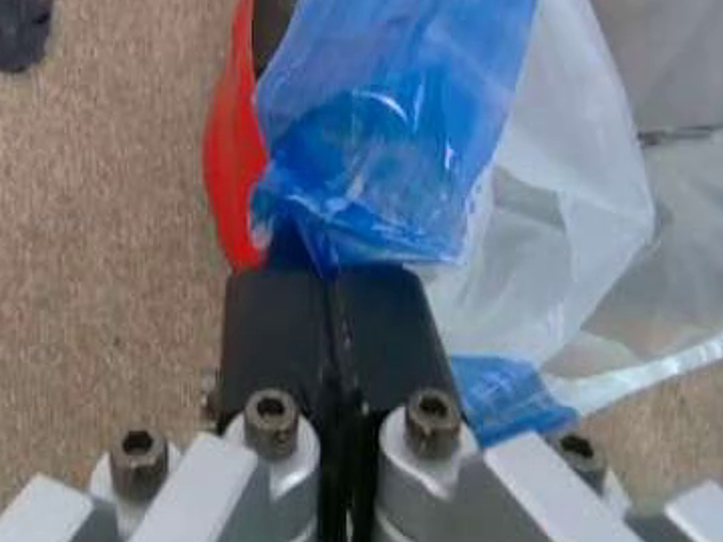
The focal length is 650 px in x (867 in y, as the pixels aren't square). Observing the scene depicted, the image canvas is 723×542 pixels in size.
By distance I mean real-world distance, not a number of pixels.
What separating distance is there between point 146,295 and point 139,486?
33.9 centimetres

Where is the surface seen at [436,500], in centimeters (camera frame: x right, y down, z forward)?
(0.9, 2.2, 8.8)

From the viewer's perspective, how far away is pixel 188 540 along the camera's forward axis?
2.67 inches

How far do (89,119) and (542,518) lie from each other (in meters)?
0.396

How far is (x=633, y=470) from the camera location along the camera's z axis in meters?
0.581

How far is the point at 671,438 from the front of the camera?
60.5 cm

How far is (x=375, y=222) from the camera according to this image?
12.2 centimetres

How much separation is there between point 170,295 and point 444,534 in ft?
1.141

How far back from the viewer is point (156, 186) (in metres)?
0.417

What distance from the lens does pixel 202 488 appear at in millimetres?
74

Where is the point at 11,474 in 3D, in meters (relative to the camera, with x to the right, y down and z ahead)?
(-0.203, 0.089, 0.355)

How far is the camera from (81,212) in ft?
1.292

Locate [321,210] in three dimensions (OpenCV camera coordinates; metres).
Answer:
(-0.008, -0.008, 0.120)

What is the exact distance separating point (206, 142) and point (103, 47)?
0.086 metres

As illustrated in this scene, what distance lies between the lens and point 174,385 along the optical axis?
0.403m

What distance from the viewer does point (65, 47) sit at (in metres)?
0.404
